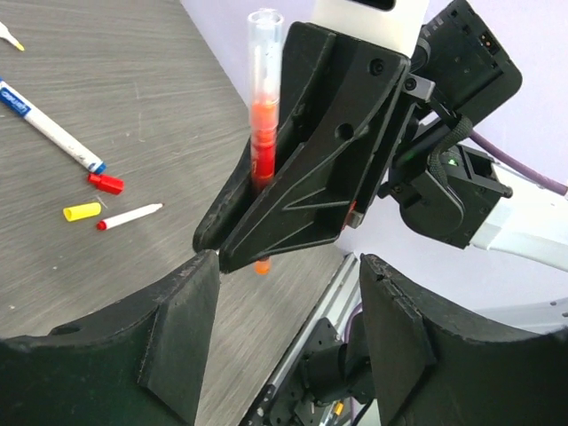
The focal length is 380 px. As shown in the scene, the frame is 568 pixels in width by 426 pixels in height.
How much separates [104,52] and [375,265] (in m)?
0.494

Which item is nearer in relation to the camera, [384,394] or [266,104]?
[384,394]

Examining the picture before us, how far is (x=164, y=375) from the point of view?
0.085 meters

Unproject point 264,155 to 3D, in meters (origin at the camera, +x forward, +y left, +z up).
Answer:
(0.154, 0.007, 0.023)

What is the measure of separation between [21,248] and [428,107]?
33.0 centimetres

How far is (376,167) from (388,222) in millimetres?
519

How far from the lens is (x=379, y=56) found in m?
0.174

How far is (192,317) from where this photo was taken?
0.354 feet

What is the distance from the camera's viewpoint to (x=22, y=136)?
14.00 inches

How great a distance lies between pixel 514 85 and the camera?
0.241 meters

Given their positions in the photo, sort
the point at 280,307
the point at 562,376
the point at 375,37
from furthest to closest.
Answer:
the point at 280,307, the point at 375,37, the point at 562,376

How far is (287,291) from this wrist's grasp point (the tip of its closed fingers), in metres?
0.414

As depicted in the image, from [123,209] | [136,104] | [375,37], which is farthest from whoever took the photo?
[136,104]

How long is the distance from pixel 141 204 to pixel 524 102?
55.1 cm

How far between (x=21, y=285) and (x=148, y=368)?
0.287 meters

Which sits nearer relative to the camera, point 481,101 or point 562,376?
point 562,376

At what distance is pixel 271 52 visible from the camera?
0.389ft

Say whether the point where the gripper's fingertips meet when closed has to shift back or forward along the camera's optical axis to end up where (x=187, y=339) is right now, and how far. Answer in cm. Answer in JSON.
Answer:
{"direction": "back", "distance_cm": 4.5}

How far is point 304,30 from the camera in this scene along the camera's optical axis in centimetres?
18.6

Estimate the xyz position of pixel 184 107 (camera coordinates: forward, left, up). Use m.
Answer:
(0.560, 0.144, 0.152)

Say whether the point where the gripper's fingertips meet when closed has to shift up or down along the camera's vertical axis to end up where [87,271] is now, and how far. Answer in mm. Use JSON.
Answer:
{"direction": "down", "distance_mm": 33}

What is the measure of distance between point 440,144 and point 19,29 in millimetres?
434

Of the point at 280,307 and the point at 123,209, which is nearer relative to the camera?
the point at 123,209

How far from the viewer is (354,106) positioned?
17.5cm

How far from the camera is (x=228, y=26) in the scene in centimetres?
69.1

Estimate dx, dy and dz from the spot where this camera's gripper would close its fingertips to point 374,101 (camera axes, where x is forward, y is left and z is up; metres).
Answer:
(0.023, -0.039, 0.069)

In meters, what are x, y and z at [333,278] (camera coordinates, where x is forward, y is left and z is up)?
(0.665, -0.086, -0.114)
